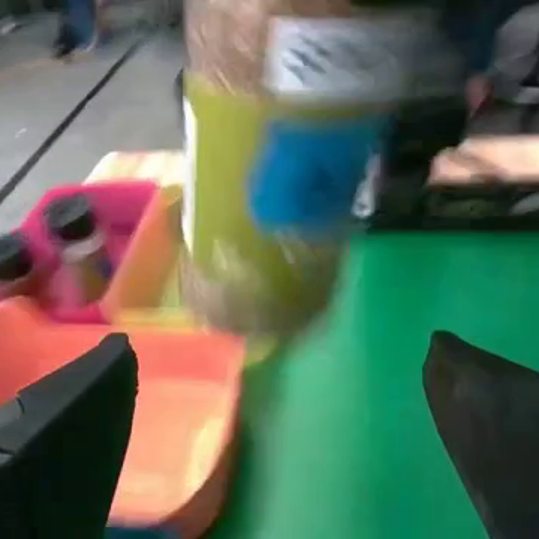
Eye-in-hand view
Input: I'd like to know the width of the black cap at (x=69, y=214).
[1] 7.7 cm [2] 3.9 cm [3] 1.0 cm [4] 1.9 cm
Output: [2]
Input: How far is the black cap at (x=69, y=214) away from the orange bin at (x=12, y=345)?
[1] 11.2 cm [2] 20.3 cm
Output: [1]
